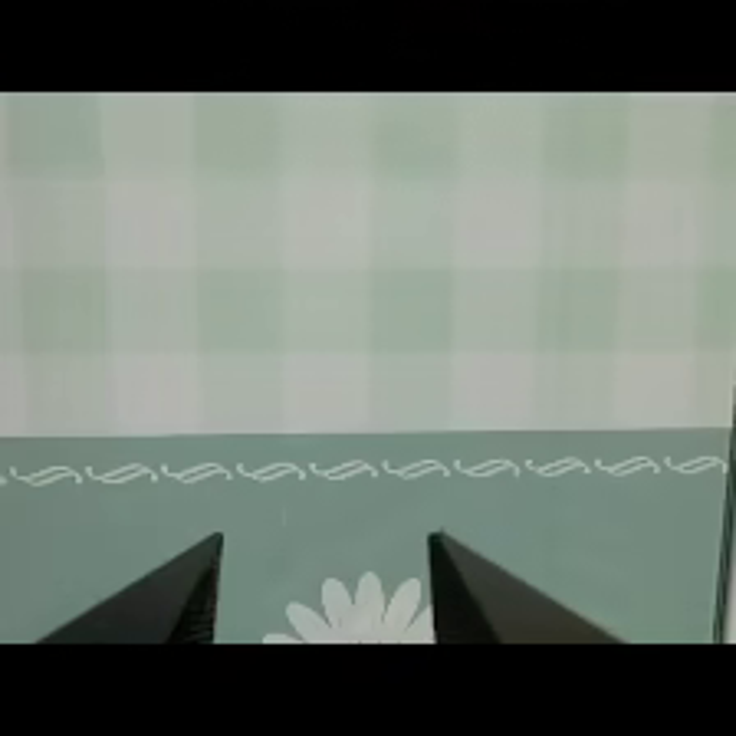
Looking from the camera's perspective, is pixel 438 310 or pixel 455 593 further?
pixel 438 310

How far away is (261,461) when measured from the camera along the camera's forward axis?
14.42 inches

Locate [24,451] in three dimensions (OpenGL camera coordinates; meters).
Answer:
(-0.140, -0.020, -0.360)

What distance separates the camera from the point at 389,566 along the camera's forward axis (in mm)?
377

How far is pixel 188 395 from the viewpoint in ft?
1.180

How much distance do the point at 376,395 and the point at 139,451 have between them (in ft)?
0.384

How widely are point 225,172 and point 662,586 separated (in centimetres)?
29.9

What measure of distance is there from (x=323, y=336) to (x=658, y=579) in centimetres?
21.2

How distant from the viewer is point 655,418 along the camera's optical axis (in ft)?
1.232

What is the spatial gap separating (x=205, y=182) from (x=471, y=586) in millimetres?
246

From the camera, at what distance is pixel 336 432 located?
0.366m

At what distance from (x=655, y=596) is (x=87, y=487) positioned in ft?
0.956

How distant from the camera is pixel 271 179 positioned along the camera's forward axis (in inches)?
13.57

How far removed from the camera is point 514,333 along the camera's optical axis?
364 millimetres

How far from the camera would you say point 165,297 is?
1.152ft

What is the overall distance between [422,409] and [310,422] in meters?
0.055

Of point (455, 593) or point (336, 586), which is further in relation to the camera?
point (336, 586)

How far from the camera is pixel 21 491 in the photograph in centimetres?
36.3

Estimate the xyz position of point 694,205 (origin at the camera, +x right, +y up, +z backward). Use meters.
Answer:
(0.180, 0.098, -0.363)

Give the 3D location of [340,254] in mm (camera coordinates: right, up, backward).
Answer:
(10, 73, -353)
